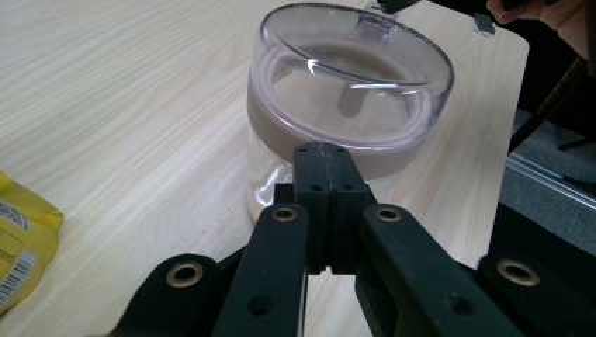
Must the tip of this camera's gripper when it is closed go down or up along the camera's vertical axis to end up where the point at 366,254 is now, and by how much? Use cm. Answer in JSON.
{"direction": "down", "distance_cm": 2.0}

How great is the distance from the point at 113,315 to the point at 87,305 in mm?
14

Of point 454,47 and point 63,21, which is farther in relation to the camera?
point 454,47

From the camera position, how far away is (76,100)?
0.230m

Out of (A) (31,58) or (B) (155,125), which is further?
(A) (31,58)

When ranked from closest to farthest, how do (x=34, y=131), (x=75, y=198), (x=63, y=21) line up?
(x=75, y=198), (x=34, y=131), (x=63, y=21)

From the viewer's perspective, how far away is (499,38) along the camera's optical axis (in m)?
0.383

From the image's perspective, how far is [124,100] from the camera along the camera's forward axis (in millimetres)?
236

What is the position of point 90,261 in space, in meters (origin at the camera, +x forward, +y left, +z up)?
(0.162, 0.111, -0.050)

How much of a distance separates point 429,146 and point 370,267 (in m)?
0.199

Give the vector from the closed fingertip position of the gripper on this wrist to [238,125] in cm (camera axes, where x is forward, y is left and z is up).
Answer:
(12.4, 5.6, 3.5)

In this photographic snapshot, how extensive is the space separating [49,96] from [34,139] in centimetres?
4.5

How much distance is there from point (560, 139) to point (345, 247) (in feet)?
4.861

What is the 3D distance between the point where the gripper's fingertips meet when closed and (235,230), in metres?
0.093

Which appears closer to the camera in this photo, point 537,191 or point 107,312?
point 107,312

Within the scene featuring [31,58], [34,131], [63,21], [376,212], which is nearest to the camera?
[376,212]

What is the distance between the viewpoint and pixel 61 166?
194mm

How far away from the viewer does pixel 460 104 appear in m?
0.288

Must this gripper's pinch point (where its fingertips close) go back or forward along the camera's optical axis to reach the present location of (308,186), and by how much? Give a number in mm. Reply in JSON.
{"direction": "back", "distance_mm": 27}

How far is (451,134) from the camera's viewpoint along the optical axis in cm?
26.1

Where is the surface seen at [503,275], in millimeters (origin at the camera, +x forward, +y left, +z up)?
(56, -38, -20)

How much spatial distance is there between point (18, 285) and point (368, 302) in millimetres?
160

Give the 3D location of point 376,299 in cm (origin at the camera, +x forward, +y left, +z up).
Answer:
(7.3, -1.9, -3.1)

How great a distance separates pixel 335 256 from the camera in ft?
0.272

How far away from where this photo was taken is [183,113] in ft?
0.774

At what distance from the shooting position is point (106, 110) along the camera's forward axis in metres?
0.228
